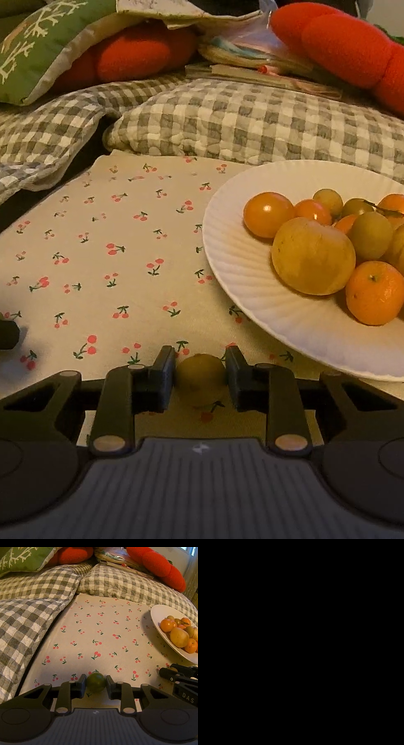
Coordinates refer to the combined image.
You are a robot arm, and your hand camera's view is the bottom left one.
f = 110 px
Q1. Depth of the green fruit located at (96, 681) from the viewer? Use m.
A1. 0.140 metres

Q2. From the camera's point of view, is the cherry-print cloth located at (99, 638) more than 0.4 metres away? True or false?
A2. false

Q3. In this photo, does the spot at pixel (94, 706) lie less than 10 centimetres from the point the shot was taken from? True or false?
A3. false

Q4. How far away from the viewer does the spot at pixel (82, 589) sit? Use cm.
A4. 31.7 centimetres

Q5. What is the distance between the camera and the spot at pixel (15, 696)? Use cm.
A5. 12.7 centimetres

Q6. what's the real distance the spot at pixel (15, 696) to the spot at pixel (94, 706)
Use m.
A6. 0.123 metres

